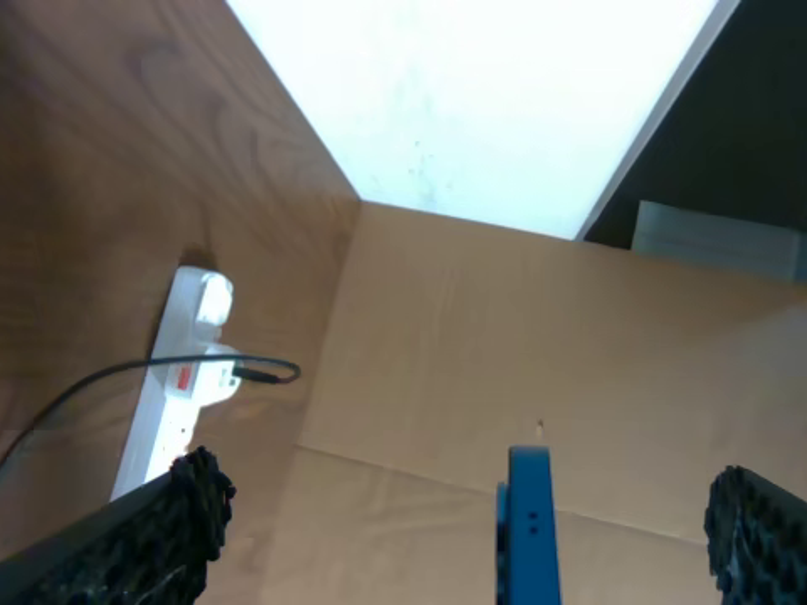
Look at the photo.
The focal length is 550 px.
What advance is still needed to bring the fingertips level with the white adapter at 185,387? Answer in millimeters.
That'd be 276 millimeters.
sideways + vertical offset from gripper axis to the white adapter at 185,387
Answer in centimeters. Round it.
Move the gripper 22 centimeters to the left and 17 centimeters down.
